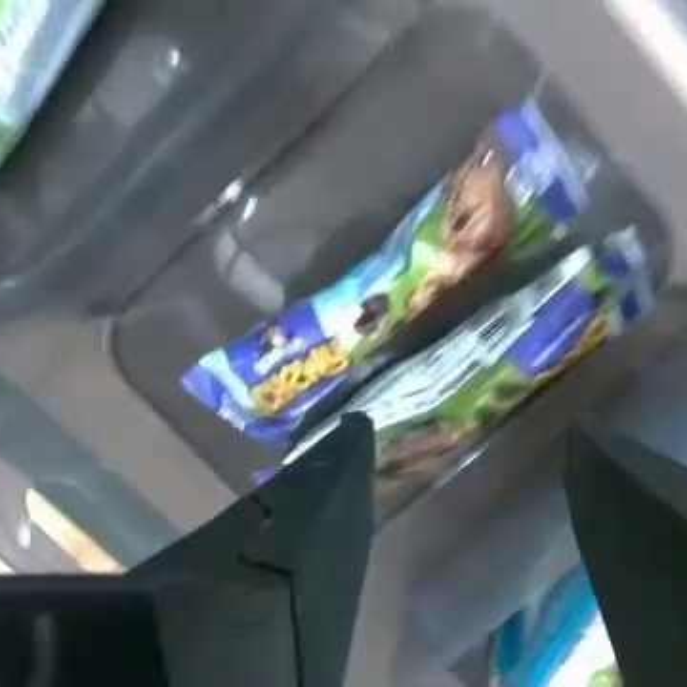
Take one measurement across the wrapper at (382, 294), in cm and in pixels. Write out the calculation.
Physical span ≈ 13.1 cm
Opposite edges: (229, 420), (562, 149)
Span in the image = √((562 − 229)² + (420 − 149)²) = 429 px
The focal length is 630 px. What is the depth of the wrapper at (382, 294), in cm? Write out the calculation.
Distance from the camera = focal length × physical span / span in the image = 630 × 13.1 / 429 = 19.2 cm
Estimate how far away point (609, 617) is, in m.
0.089
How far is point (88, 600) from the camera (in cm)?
3.4
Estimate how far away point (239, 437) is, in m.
0.216
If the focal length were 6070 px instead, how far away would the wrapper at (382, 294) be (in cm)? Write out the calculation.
Distance from the camera = focal length × physical span / span in the image = 6070 × 13.1 / 429 = 185.4 cm
